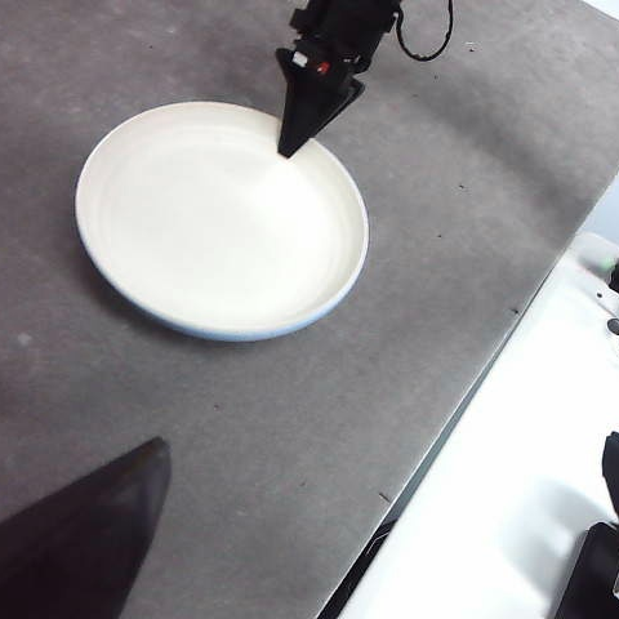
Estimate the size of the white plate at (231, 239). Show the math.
True span ≈ 22.8 cm
Opposite edges: (94, 150), (346, 291)
Span in pixels = √((346 − 94)² + (291 − 150)²) = 289 px
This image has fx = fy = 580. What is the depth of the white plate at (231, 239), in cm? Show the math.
Distance = focal length × true span ÷ span in pixels = 580 × 22.8 ÷ 289 = 45.8 cm
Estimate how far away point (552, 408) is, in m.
0.496
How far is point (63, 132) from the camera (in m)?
0.552
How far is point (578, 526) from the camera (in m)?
0.443
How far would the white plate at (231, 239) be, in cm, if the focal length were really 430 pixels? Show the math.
Distance = focal length × true span ÷ span in pixels = 430 × 22.8 ÷ 289 = 33.9 cm
